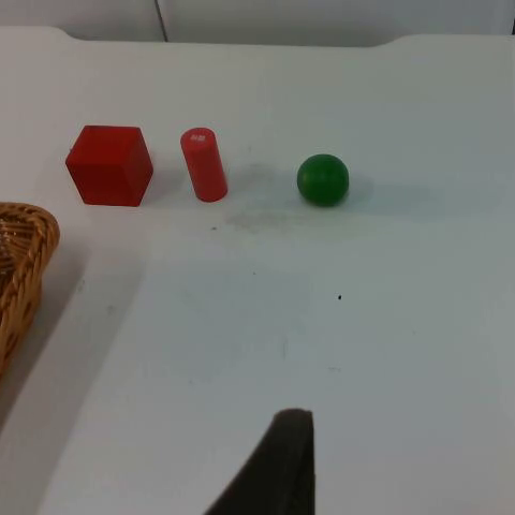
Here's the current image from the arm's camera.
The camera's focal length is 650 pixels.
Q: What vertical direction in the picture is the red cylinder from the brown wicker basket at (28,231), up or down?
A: up
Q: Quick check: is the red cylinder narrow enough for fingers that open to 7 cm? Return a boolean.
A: true
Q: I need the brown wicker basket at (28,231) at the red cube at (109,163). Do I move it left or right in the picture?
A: right
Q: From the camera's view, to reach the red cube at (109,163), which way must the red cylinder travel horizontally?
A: left
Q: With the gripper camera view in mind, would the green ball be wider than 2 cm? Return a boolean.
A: true
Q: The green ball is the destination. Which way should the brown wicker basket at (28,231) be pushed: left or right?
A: right
